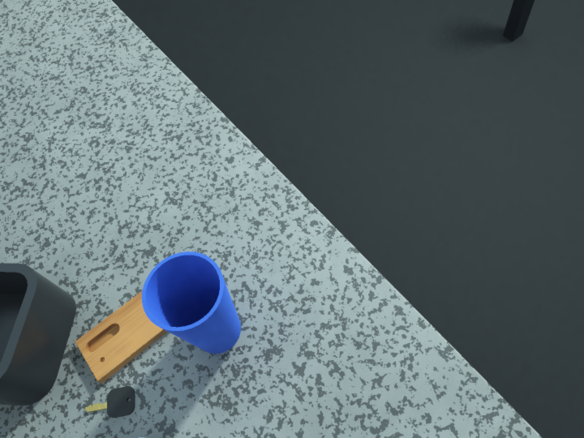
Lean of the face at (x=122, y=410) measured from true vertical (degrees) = 90
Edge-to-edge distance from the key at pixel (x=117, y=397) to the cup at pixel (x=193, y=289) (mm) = 70
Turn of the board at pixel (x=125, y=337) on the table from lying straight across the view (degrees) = 39
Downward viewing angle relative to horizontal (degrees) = 60
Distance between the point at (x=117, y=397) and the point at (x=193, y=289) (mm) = 127
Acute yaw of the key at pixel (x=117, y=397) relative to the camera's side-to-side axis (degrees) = 9
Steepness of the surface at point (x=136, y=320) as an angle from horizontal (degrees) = 0
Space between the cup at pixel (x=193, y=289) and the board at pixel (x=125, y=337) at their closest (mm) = 13
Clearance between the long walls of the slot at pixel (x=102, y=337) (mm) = 12
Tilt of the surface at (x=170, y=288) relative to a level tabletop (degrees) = 85
